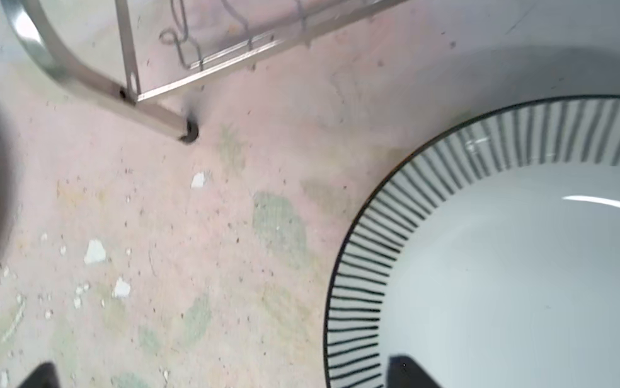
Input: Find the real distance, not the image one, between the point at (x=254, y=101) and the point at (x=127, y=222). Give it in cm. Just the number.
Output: 12.7
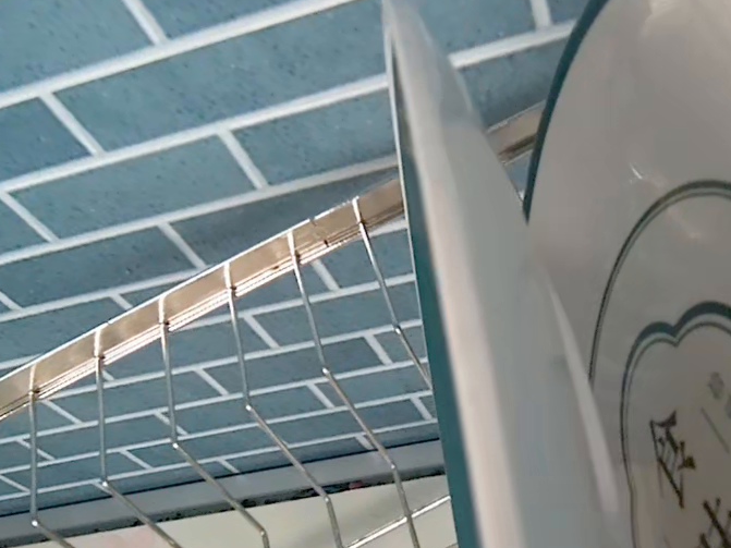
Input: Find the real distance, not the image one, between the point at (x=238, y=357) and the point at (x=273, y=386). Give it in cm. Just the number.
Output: 4.1
